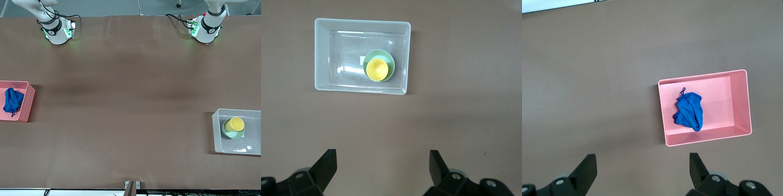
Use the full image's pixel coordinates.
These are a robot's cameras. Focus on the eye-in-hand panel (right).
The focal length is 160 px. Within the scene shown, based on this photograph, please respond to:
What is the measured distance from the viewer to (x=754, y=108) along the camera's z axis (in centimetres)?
66.5

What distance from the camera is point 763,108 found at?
66.6cm

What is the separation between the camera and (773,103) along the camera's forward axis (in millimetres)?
665

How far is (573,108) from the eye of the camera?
25.26 inches

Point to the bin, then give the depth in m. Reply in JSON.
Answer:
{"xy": [707, 138], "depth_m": 0.586}

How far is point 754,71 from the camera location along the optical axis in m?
0.654

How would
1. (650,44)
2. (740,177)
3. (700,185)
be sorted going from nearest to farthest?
(700,185) → (650,44) → (740,177)

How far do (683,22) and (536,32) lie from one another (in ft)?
1.910

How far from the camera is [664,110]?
652mm

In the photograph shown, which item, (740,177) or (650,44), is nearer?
(650,44)

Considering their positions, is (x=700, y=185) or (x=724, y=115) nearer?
(x=700, y=185)

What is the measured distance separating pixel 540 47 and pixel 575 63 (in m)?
0.152

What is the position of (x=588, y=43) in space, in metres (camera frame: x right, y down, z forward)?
(-0.259, -0.222, 0.626)

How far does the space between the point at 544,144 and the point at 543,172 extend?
0.117 meters

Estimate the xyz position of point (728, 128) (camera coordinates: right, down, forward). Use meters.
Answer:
(0.307, 0.124, 0.645)

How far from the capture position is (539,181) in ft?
2.155

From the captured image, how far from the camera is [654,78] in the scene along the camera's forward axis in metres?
0.644

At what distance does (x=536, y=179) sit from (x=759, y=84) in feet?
3.332
